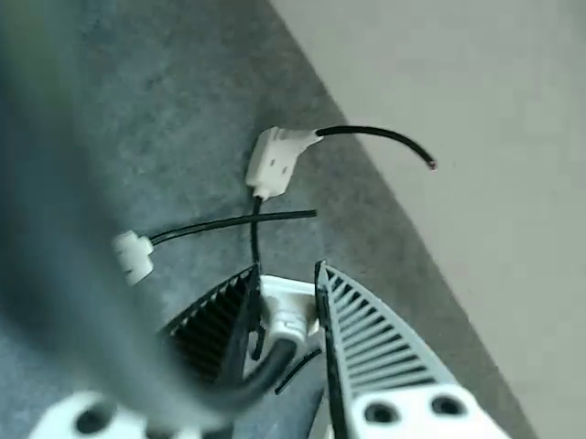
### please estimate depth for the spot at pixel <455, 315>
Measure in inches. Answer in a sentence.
From the lens, the spot at pixel <455, 315> is about 20.2 inches away.

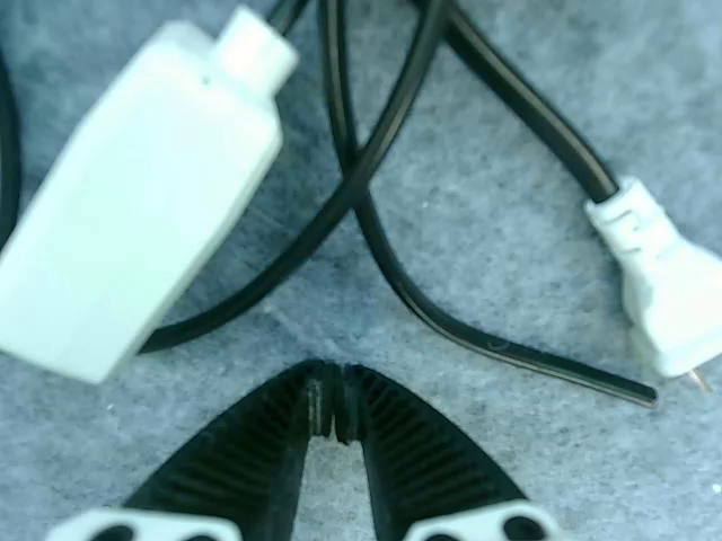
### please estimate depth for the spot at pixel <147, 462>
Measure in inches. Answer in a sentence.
From the lens, the spot at pixel <147, 462> is about 5.9 inches away.

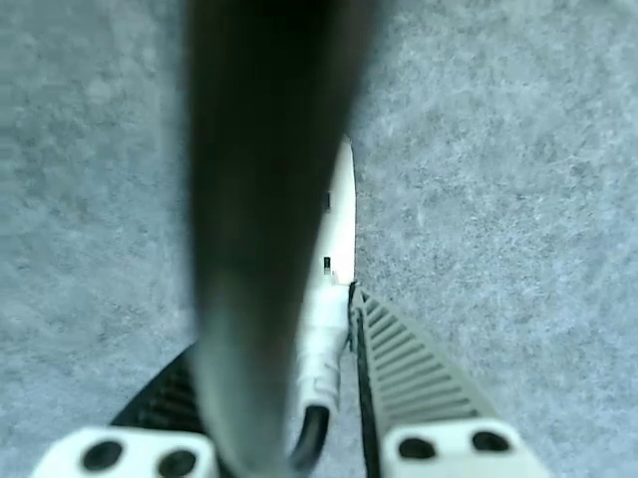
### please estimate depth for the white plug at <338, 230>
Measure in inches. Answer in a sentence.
From the lens, the white plug at <338, 230> is about 5.5 inches away.

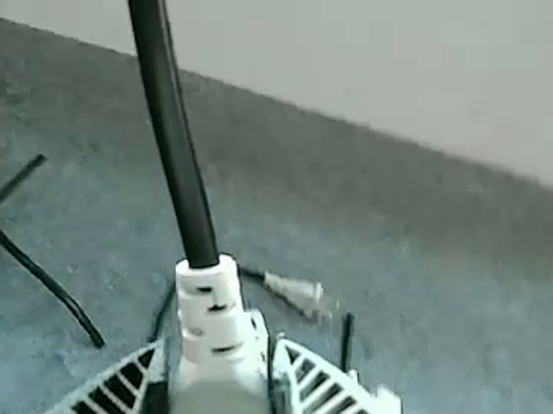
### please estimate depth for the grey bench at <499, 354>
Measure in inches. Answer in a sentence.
From the lens, the grey bench at <499, 354> is about 21.1 inches away.

